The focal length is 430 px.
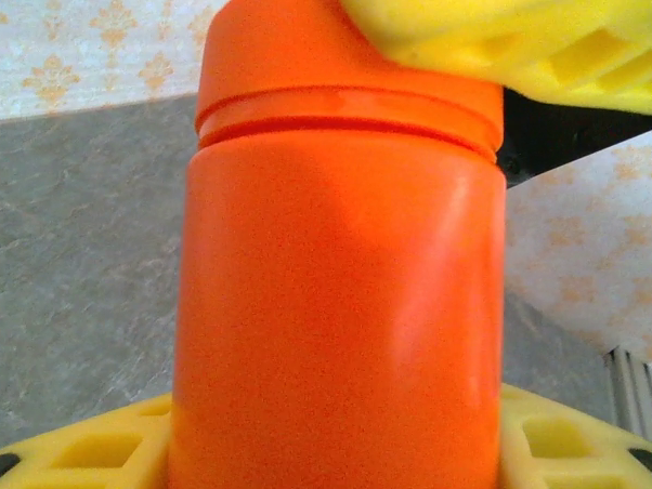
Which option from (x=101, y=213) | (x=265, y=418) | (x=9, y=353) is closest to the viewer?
(x=265, y=418)

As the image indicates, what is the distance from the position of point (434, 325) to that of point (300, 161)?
0.087ft

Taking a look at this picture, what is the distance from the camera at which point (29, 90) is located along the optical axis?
433mm

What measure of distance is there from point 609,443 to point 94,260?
375 mm

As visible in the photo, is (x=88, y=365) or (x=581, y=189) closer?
(x=88, y=365)

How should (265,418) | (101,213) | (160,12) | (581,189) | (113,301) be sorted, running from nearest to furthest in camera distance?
(265,418), (113,301), (101,213), (160,12), (581,189)

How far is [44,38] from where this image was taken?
1.361ft

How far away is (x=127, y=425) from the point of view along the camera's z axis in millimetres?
69

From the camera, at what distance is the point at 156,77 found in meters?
0.57

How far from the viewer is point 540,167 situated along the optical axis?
0.12m

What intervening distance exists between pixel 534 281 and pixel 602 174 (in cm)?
18.5

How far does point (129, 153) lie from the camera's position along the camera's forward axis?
47.4 cm

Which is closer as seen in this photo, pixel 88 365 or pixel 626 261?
pixel 88 365

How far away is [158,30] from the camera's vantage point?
52.3 cm

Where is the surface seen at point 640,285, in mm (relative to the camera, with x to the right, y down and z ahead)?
(447, 58, 600)

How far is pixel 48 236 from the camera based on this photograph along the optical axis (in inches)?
13.78

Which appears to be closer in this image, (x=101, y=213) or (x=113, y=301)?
(x=113, y=301)

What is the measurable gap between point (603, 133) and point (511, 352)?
0.47m

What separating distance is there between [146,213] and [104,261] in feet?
0.25

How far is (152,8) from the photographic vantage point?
1.627ft

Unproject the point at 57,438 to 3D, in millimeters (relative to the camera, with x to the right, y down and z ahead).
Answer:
(-42, 30, 66)

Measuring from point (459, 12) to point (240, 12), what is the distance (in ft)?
0.10

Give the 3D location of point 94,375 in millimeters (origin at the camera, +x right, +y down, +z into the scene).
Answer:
(-157, 89, 287)
